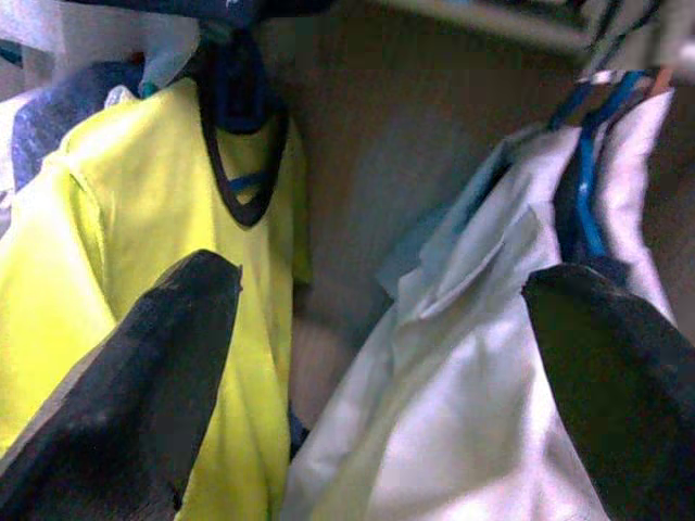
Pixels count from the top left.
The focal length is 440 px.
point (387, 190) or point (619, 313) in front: Point (619, 313).
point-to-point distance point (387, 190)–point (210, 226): 26.6 cm.
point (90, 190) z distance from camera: 16.8 cm.
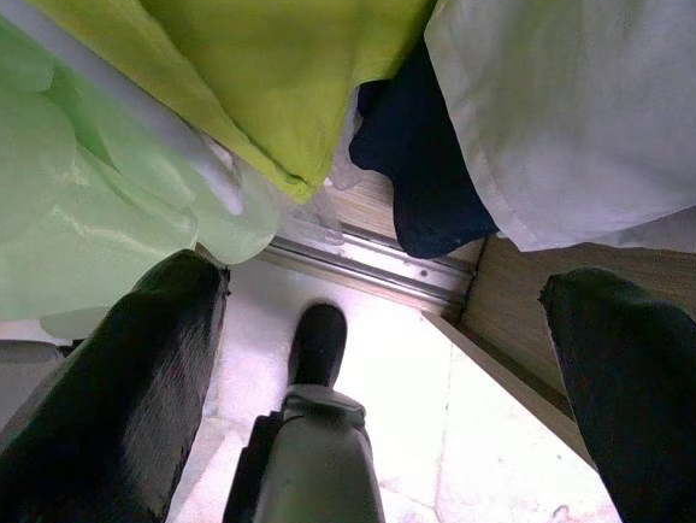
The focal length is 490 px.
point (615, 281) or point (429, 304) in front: Point (615, 281).
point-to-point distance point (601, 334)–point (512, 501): 76.2 cm.
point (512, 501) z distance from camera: 73.0 cm.
